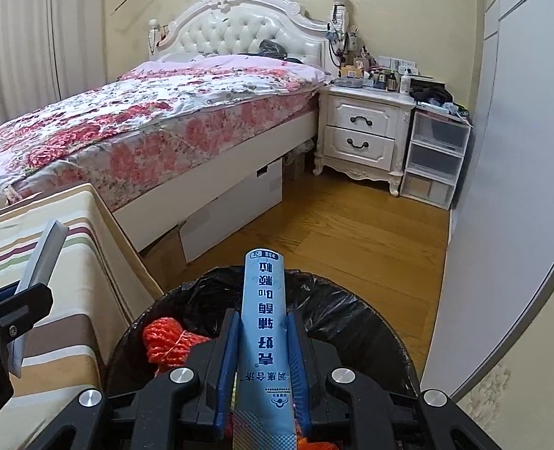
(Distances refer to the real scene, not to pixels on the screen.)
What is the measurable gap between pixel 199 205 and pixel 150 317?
806 mm

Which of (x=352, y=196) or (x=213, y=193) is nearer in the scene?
(x=213, y=193)

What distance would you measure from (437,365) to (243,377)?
0.749 meters

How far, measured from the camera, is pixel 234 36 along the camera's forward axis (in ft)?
6.395

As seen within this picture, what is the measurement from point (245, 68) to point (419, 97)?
3.193ft

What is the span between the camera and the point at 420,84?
1.442 meters

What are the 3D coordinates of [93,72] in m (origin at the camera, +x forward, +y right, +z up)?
(2.416, -1.876, 1.634)

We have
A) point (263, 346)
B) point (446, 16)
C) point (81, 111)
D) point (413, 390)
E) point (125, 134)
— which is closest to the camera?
point (263, 346)

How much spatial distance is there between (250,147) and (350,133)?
0.672 metres

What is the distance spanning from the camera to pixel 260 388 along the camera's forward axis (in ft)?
0.317

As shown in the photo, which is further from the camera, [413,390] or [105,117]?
[105,117]

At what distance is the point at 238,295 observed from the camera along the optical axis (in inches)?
12.42

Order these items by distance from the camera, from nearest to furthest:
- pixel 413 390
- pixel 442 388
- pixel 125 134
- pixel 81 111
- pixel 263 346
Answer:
1. pixel 263 346
2. pixel 413 390
3. pixel 442 388
4. pixel 125 134
5. pixel 81 111

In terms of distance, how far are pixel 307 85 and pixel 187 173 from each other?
2.706 ft

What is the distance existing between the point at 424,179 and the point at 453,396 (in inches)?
54.38

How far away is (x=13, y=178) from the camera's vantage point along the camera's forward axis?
0.462 m

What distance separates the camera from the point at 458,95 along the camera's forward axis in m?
1.513

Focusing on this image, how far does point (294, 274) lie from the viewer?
32.4cm

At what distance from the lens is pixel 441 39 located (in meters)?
1.396

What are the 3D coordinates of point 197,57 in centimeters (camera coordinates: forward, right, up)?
(199.0, -59.3, 129.7)

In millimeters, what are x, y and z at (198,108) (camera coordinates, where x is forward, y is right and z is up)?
(897, -250, 380)

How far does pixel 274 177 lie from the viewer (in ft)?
4.745

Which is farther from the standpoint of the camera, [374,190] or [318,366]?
[374,190]
